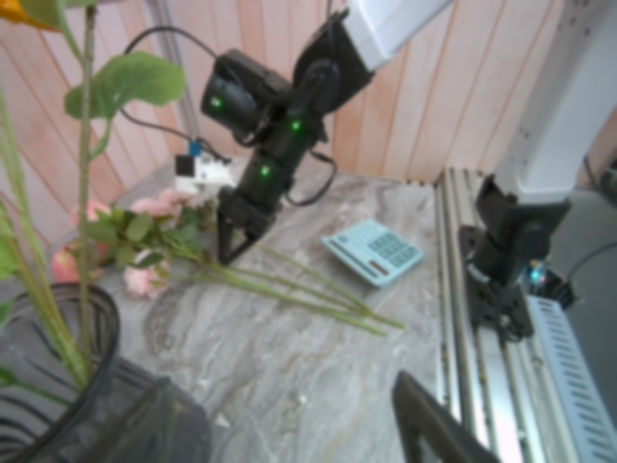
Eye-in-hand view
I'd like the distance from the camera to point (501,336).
Roughly 36.0 centimeters
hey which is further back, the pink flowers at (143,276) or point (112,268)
Point (112,268)
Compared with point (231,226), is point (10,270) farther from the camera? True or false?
False
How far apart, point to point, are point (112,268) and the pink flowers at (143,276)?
Roughly 11.7 centimeters
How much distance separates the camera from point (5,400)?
Roughly 12.3 centimeters
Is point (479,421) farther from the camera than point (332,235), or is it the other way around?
Point (332,235)
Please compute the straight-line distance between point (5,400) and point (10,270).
Roughly 6.6 centimeters
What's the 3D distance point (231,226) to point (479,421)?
Roughly 34.5 centimeters
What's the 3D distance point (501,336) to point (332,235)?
Roughly 27.5 centimeters
